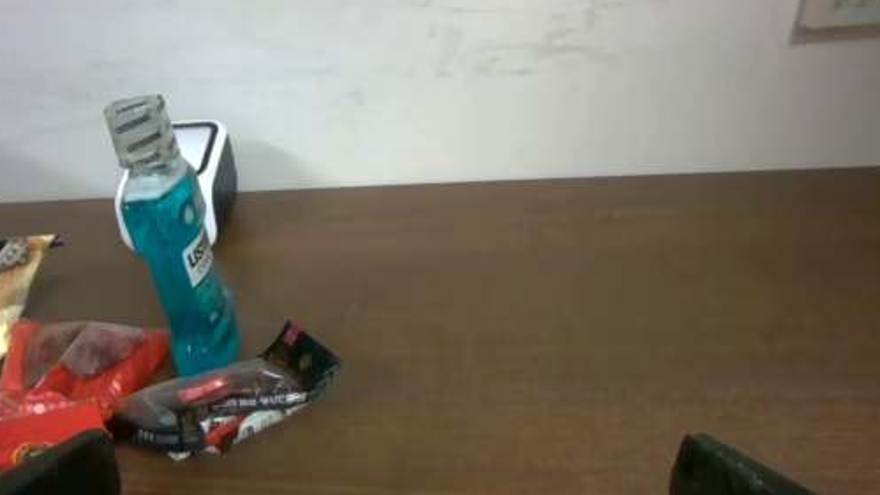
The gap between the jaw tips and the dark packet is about 24.6 cm.
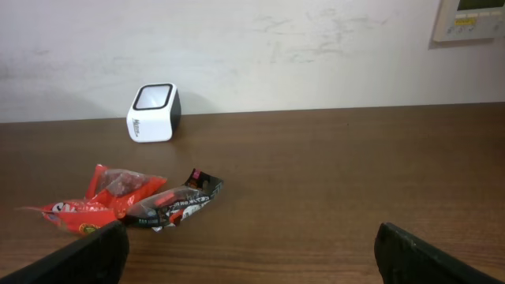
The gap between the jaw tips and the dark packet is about 24.7 cm.
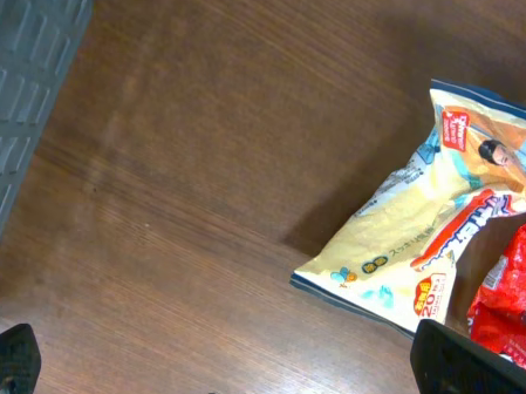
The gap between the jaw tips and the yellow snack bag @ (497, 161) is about 22.8 cm.
